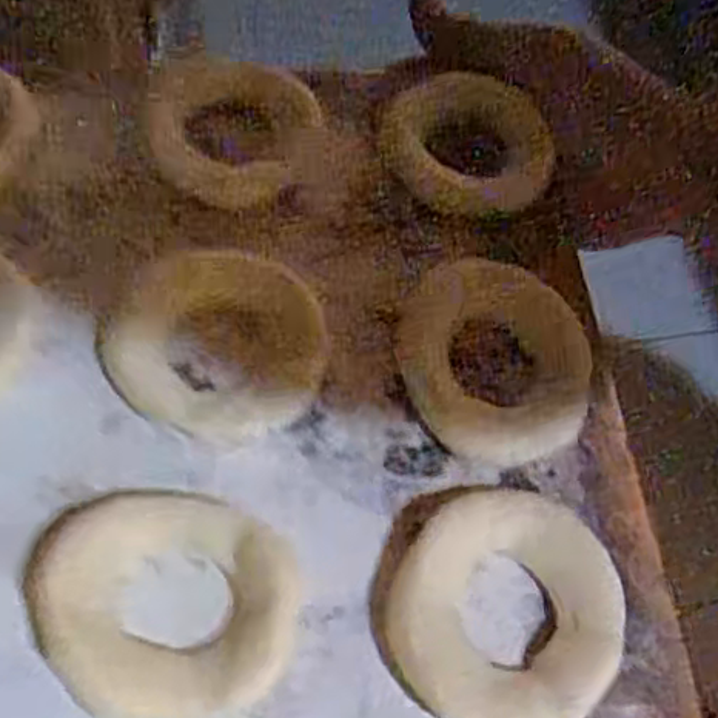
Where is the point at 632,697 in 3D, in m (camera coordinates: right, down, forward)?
(0.072, 0.090, 0.246)

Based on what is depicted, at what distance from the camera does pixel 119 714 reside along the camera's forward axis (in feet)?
0.757

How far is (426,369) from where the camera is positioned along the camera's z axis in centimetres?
28.7

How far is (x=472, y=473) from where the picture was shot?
27.5 centimetres

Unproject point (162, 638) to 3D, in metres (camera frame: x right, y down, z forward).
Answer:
(-0.050, 0.072, 0.242)

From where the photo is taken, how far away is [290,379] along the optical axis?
0.922 feet

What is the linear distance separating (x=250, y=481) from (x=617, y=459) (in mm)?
111

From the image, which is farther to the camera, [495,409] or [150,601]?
[495,409]

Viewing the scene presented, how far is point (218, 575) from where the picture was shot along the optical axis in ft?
0.822

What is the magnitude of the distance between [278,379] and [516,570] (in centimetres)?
8.9

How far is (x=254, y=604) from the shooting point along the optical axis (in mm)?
238

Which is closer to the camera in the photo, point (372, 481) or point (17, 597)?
point (17, 597)

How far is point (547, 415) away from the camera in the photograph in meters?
0.282

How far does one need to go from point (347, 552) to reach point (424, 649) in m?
0.037

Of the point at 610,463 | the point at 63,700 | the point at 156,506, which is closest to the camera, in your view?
the point at 63,700

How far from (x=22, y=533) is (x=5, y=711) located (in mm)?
44

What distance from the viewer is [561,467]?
10.98 inches

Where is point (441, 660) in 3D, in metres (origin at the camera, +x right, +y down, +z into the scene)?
(0.021, 0.076, 0.236)

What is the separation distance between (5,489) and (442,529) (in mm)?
118

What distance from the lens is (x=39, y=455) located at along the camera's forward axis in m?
0.258

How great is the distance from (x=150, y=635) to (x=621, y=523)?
0.137 m

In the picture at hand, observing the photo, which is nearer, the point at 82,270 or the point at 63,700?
the point at 63,700

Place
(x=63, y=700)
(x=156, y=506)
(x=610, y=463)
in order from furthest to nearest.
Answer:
(x=610, y=463) > (x=156, y=506) > (x=63, y=700)
